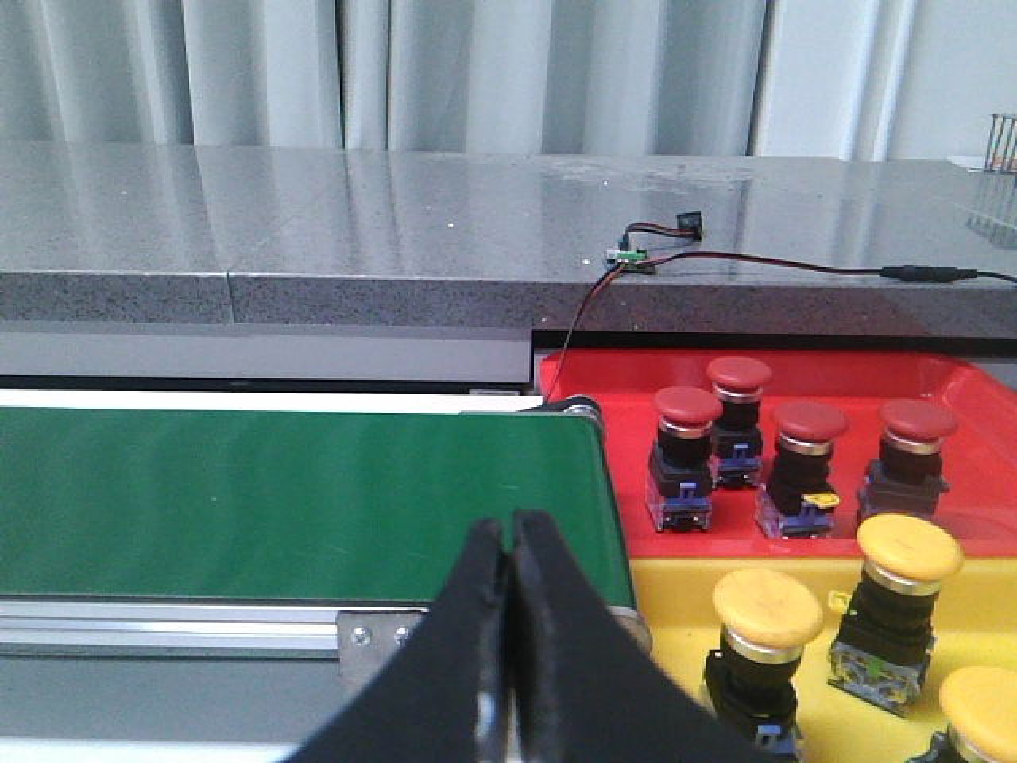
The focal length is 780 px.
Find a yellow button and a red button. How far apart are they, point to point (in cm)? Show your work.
Yellow button: at (765, 604), depth ≈ 28.0 cm
Red button: at (803, 420), depth ≈ 40.7 cm
Offset in the image plane ≈ 8.4 cm
Depth offset = 40.7 - 28.0 = 12.7 cm
Straight-line distance = sqrt(offset in the image plane^2 + depth offset^2) = sqrt(8.4^2 + 12.7^2) = 15.2 cm
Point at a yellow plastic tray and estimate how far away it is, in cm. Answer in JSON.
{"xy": [846, 730], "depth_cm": 32.5}
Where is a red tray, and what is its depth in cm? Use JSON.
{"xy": [623, 380], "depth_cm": 60.3}
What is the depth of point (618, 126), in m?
1.153
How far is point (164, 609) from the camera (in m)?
0.290
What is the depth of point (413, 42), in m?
1.092
